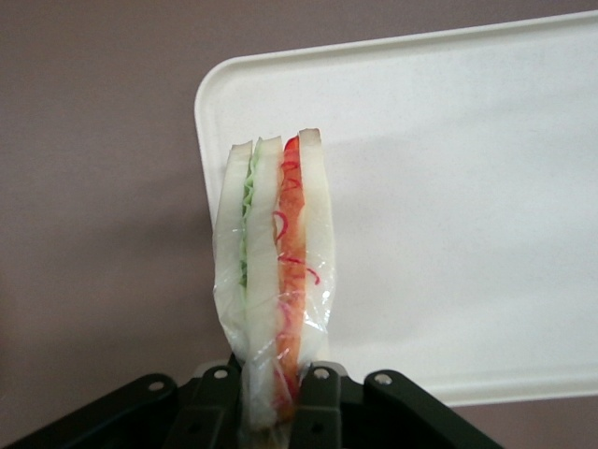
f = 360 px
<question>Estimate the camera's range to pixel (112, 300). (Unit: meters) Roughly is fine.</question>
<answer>0.28</answer>
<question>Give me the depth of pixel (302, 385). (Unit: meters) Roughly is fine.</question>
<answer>0.11</answer>
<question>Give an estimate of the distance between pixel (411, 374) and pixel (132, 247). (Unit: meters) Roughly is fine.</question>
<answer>0.24</answer>
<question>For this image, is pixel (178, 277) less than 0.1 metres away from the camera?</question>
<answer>No.</answer>
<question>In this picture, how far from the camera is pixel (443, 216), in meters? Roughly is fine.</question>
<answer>0.26</answer>
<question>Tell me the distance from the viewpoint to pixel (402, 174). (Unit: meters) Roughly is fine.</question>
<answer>0.26</answer>
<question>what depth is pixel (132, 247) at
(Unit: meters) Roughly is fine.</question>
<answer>0.27</answer>
